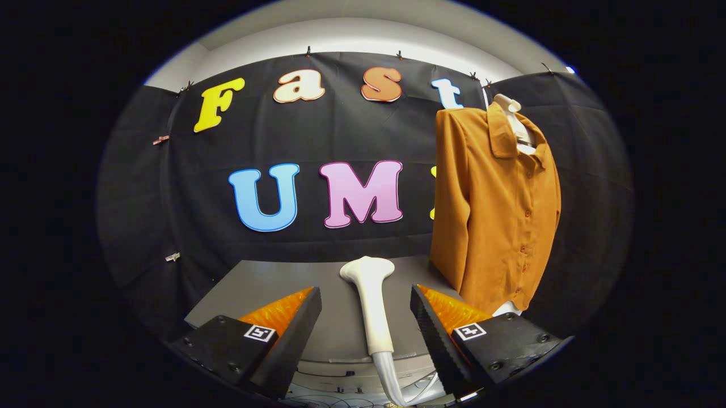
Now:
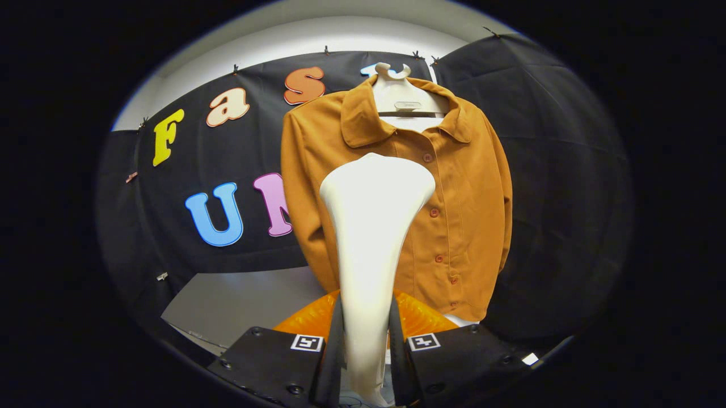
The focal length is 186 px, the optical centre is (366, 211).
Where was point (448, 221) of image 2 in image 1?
[533, 221]
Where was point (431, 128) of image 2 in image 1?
[532, 155]
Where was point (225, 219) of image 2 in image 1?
[277, 201]
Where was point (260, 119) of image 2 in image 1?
[336, 107]
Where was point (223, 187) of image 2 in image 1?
[283, 167]
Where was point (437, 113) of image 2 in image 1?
[529, 143]
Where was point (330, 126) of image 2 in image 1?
[481, 135]
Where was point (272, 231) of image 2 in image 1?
[329, 222]
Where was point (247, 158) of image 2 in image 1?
[316, 143]
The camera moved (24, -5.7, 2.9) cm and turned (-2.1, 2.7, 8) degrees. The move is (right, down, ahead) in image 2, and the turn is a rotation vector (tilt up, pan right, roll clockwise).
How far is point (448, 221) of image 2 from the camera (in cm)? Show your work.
In image 1: (533, 221)
Lens distortion: too large to triangulate
Depth by eye ≈ 30.3 cm
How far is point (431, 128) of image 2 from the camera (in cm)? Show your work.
In image 1: (532, 155)
Lens distortion: too large to triangulate
Depth by eye ≈ 26.9 cm
